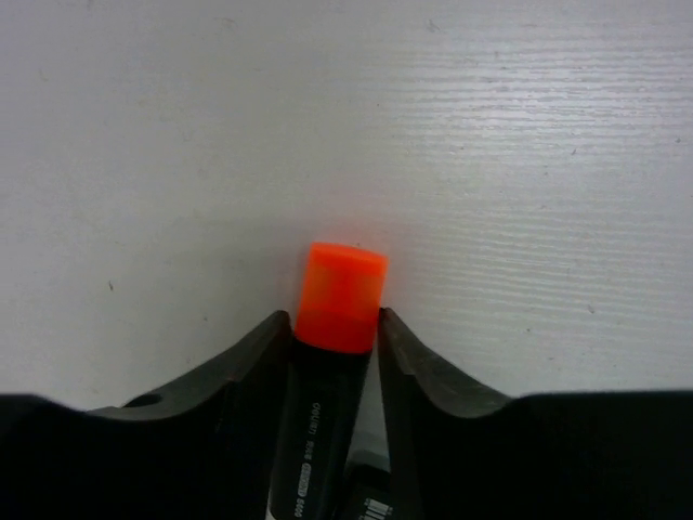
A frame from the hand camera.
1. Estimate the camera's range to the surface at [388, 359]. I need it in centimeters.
Roughly 11.0 centimeters from the viewpoint.
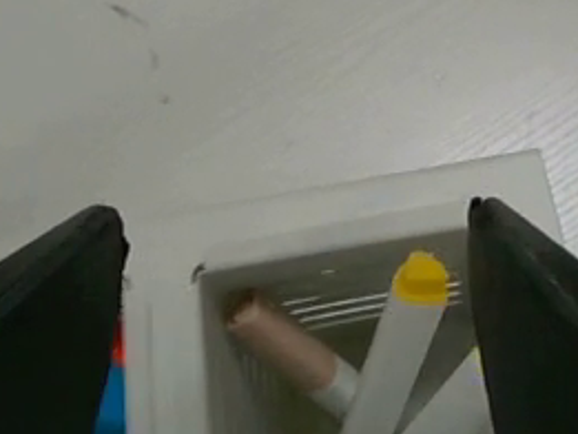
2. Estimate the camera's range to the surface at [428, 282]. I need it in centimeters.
Roughly 18.8 centimeters from the viewpoint.
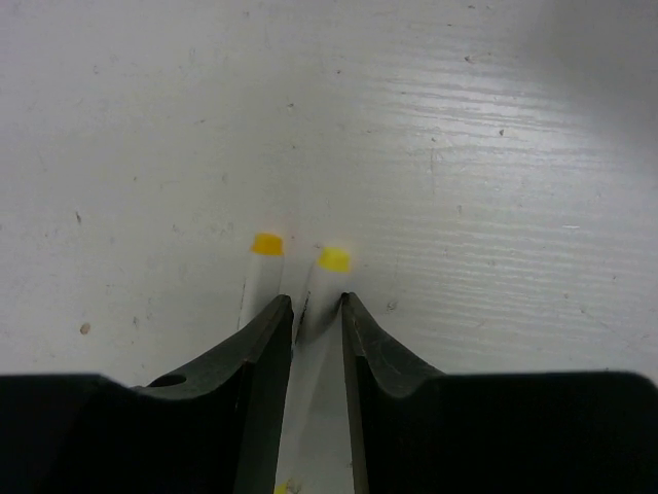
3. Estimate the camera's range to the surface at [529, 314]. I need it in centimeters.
Roughly 13.9 centimeters from the viewpoint.
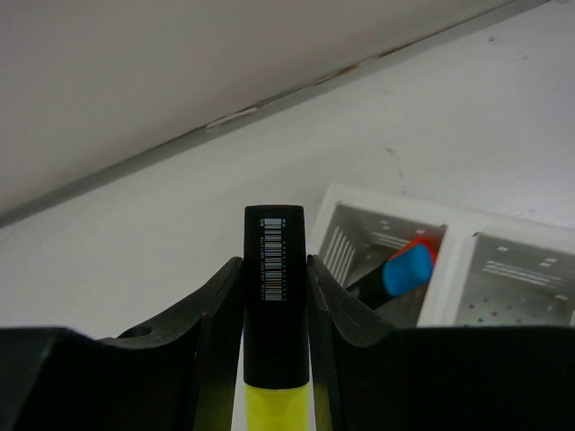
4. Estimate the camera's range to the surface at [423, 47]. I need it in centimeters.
Roughly 43.9 centimeters from the viewpoint.
